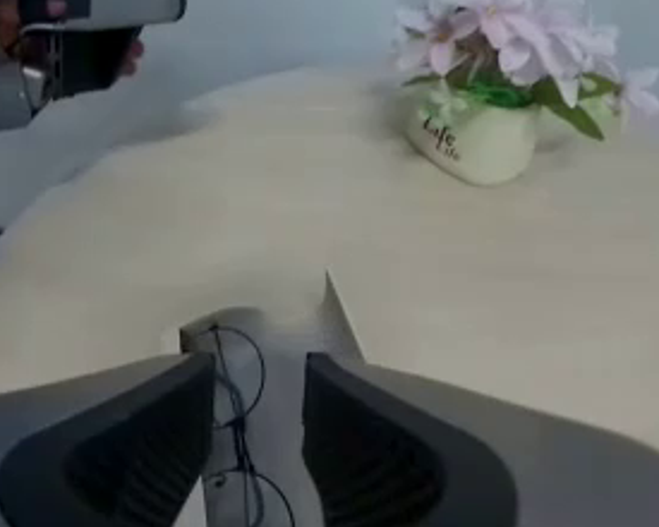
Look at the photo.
which is deeper the spot at pixel x=401, y=144 or the spot at pixel x=291, y=1
=> spot at pixel x=291, y=1
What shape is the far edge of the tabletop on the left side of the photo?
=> The edge of the tabletop there is curved.
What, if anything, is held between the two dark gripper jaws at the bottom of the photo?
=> The jaws are open and are not holding anything.
does the spot at pixel x=518, y=161 sit further than 200 mm away from the lens
=> Yes
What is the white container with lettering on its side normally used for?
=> It is normally used for holding flowers or plants.
Camera distance of the flower pot near x=482, y=128? Measure in millimeters. Just the number.
=> 286
